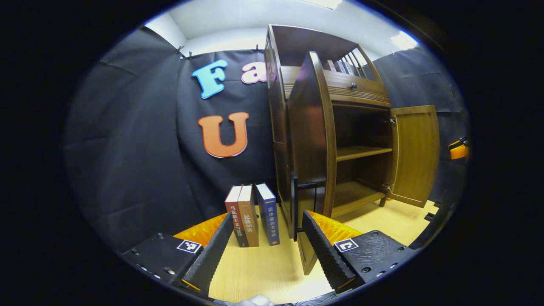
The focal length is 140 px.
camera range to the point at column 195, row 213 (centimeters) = 73.1
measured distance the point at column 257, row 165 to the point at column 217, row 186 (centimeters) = 31.0
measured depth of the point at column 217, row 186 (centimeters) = 82.3
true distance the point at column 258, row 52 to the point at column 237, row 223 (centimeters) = 124.5
